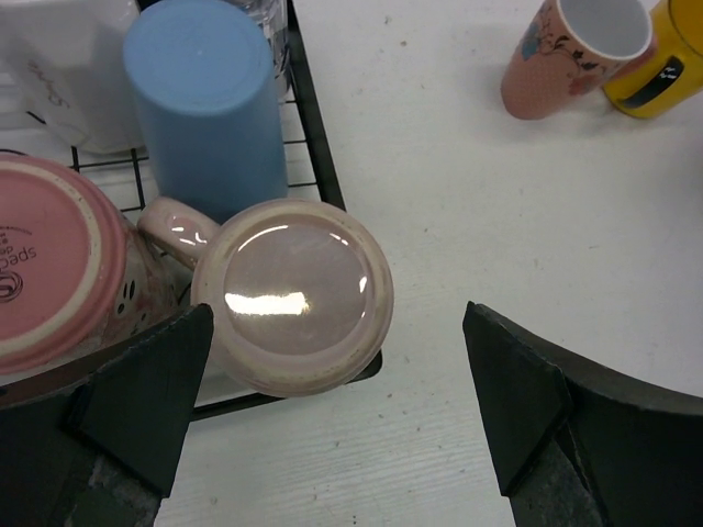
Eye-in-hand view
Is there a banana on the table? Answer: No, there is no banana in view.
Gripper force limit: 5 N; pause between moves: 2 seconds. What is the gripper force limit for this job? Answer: The gripper force limit is 5 N.
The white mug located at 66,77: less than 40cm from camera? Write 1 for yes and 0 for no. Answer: 1
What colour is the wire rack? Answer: The wire rack is black.
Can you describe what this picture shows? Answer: Several upside-down cups and mugs sit on a wire rack on a white surface, with two more cups standing at the upper right and dark gripper fingers at the bottom.
